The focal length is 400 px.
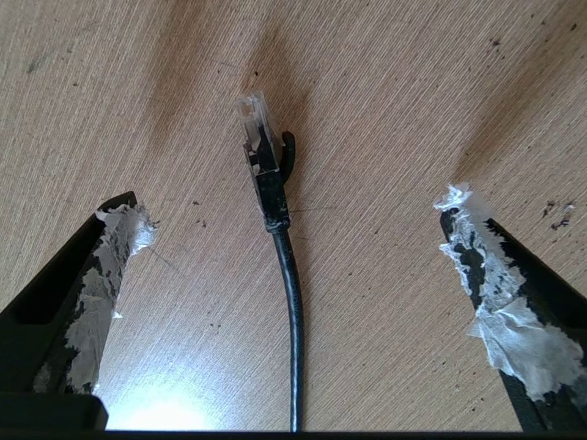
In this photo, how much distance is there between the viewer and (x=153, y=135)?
0.423 feet

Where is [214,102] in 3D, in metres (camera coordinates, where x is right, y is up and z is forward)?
(-0.026, 0.038, 0.125)

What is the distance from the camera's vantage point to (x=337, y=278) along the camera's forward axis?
154mm

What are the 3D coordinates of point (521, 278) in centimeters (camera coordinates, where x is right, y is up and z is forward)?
(4.7, -1.2, 8.7)

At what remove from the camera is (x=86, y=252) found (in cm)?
8.6

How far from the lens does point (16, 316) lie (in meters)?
0.067

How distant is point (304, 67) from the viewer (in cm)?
12.2

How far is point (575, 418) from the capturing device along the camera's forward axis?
0.070 metres

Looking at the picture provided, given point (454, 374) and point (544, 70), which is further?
point (454, 374)

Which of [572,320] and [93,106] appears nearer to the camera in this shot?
[572,320]

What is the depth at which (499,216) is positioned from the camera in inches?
5.66

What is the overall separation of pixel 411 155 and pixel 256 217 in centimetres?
5.6

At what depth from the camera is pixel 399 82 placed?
125 mm

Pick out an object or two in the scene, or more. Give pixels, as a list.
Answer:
- ethernet cable (268, 183)

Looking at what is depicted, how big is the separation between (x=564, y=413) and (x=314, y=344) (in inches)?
4.09

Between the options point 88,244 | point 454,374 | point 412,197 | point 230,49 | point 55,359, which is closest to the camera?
point 55,359

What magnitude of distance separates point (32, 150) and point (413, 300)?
0.151m

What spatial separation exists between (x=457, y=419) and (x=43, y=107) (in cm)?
21.3
